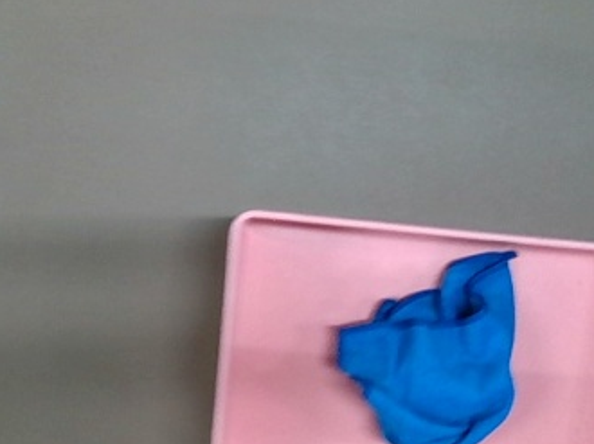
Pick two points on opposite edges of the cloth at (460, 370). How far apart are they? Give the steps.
Physical span ≈ 11.3 cm
Edge pixels: (417, 292), (492, 428)
Apparent span = √((492 - 417)² + (428 - 292)²) = 155 px
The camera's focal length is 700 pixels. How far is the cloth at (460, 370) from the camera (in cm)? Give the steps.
Depth = focal length · physical span / apparent span = 700 · 11.3 / 155 = 51.0 cm
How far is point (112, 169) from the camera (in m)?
0.531
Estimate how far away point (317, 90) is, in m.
0.527
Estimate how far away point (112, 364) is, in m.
0.549
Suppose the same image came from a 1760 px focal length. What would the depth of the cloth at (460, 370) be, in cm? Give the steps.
Depth = focal length · physical span / apparent span = 1760 · 11.3 / 155 = 128.3 cm
